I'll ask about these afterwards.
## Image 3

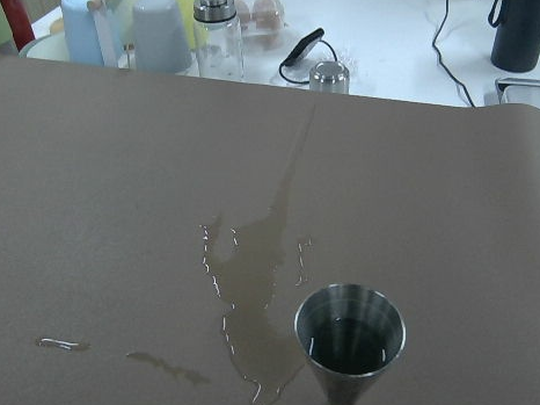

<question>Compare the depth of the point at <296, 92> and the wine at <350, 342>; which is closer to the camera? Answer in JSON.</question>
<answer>{"answer": "wine at <350, 342>"}</answer>
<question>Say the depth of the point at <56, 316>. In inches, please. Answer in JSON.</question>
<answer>{"answer_in": 15.3}</answer>
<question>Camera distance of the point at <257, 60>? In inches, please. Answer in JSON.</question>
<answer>{"answer_in": 35.0}</answer>
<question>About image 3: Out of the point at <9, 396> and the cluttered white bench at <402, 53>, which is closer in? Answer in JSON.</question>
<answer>{"answer": "point at <9, 396>"}</answer>
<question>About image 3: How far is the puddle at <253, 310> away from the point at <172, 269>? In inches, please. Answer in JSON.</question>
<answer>{"answer_in": 2.9}</answer>
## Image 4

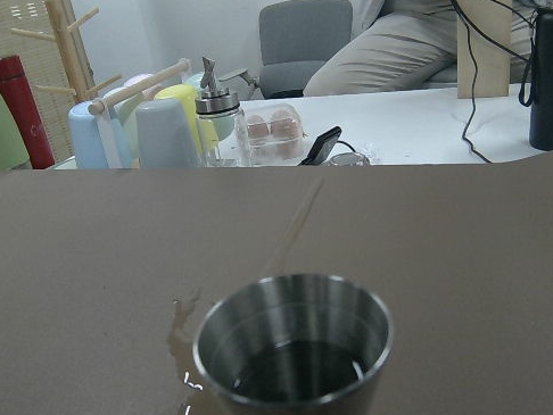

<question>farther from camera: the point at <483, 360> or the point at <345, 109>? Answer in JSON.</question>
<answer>{"answer": "point at <345, 109>"}</answer>
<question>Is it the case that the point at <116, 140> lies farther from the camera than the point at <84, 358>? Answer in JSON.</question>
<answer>{"answer": true}</answer>
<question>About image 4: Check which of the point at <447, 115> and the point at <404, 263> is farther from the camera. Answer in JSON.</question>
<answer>{"answer": "point at <447, 115>"}</answer>
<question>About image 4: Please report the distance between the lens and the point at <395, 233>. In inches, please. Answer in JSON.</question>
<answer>{"answer_in": 15.5}</answer>
